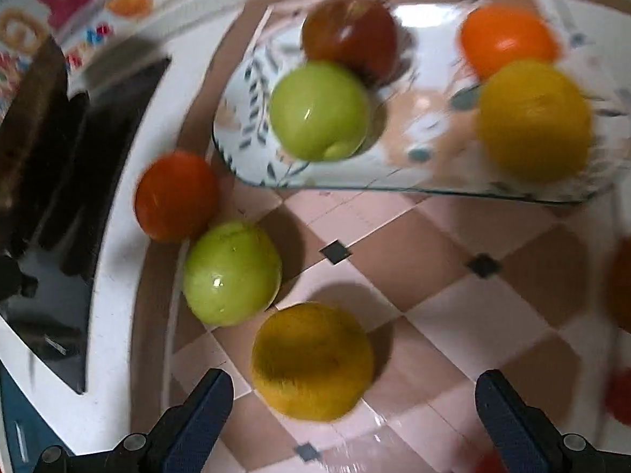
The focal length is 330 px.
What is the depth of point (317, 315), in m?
0.146
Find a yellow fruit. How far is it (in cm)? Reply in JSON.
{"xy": [312, 357], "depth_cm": 13.6}
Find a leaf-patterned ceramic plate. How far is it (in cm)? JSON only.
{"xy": [425, 145], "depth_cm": 17.9}
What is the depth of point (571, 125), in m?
0.105
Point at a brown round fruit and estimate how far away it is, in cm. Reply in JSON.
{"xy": [350, 31], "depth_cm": 14.8}
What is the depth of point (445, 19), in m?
0.176
